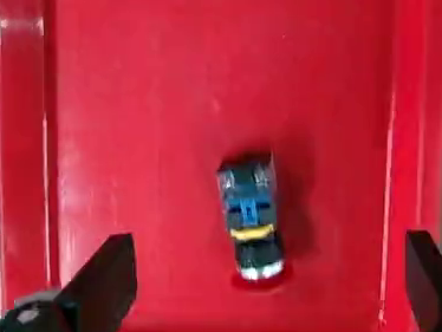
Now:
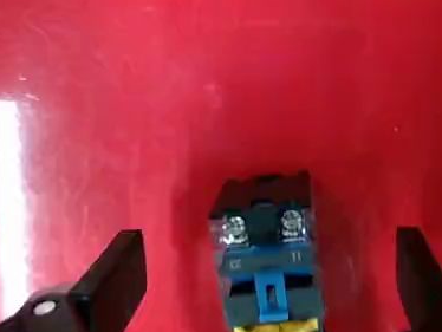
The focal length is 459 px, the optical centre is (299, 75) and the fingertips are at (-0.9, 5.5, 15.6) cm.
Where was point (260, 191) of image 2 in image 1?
[242, 162]
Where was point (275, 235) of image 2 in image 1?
[250, 182]
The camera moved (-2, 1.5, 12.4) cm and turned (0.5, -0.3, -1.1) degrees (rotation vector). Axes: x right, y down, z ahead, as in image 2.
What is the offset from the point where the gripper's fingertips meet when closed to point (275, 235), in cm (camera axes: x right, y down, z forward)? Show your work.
Same point in image 1: (250, 182)
Lens distortion: small
Without the rotation = (250, 182) rotated by (-0.5, 0.3, 1.1) degrees = (250, 185)
Parallax in y = 185 − 235 = -50 px
Pixels from centre = 185 − 75 = 110 px
Depth = (focal length × move down − pixels from centre × move ahead) ÷ parallax = (459 × 1.5 − 110 × 12.4) ÷ (-50) = (688.5 − 1364) ÷ (-50) = -675.5 ÷ (-50) = 13.5 cm
Right of the camera = (x − centre x) × depth ÷ focal length = (275 − 299) × 13.5 ÷ 459 = -0.7 cm
Down from the camera = (y − centre y) × depth ÷ focal length = (235 − 75) × 13.5 ÷ 459 = 4.7 cm
Offset = (right, down, depth) − fingertips = (-0.7, 4.7, 13.5) − (-0.9, 5.5, 15.6) = (0.2, -0.8, -2.1) cm
Between the fingers? maybe
